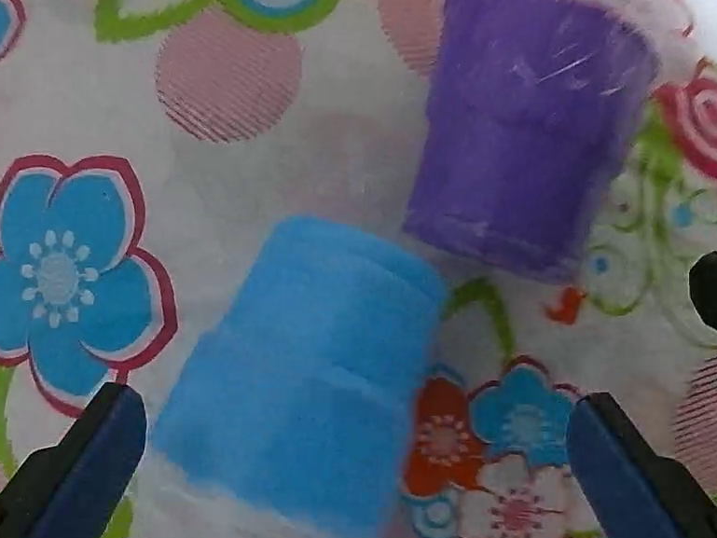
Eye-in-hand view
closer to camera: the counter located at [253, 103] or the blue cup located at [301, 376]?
the blue cup

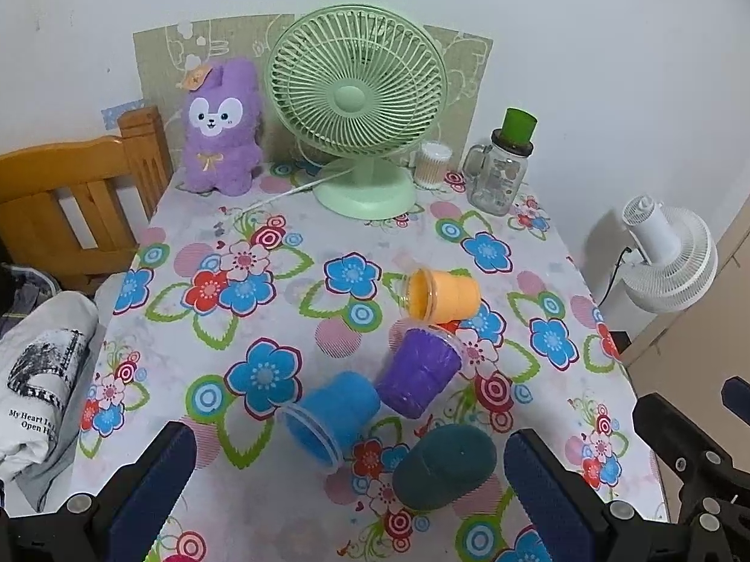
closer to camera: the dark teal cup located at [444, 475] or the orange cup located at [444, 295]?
the dark teal cup

